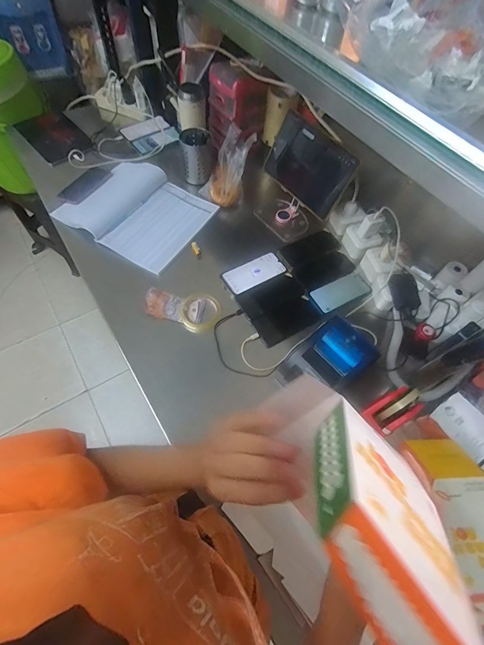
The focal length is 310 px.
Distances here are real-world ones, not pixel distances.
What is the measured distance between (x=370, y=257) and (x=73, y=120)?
1.140 metres

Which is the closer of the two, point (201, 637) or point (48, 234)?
point (201, 637)

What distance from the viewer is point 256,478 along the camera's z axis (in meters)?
0.236

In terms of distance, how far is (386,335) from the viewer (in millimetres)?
750

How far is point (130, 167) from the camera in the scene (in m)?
0.959

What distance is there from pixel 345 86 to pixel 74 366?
1456mm

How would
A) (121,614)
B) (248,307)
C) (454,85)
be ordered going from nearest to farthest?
(121,614) < (454,85) < (248,307)

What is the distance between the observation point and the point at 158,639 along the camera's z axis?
212 mm

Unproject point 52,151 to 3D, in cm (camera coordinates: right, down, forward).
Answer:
(-72.5, -65.2, 118.0)

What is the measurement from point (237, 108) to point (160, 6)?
0.315m

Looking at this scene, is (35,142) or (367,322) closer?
(367,322)

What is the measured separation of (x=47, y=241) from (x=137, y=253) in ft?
3.761

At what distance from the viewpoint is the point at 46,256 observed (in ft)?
5.386

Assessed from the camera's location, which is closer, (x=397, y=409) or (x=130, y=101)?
(x=397, y=409)

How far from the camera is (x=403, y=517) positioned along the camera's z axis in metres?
0.168

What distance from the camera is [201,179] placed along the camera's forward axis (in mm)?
951

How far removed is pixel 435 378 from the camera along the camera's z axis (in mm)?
613

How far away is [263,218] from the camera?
0.944 m

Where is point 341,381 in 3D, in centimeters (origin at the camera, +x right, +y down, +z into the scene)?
(19.5, 11.7, 60.6)

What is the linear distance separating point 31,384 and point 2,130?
3.317ft

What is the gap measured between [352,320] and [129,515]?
0.690 meters

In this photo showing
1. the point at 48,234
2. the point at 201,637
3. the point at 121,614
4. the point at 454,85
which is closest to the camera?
the point at 121,614

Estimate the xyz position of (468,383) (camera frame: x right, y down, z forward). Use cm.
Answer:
(46.8, 12.7, 63.9)
